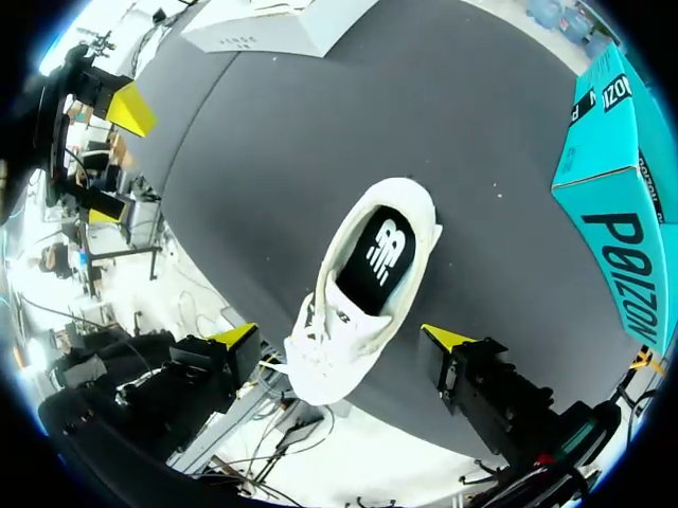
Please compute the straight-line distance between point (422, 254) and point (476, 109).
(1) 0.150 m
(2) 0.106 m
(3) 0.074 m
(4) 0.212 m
4
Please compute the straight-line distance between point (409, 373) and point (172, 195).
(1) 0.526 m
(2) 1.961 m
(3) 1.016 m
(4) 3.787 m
1
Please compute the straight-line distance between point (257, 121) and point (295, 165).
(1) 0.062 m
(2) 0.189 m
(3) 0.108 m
3
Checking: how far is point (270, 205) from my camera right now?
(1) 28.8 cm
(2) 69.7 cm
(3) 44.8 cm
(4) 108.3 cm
1
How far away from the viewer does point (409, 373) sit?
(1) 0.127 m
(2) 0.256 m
2
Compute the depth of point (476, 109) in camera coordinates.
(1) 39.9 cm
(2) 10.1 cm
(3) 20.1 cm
3
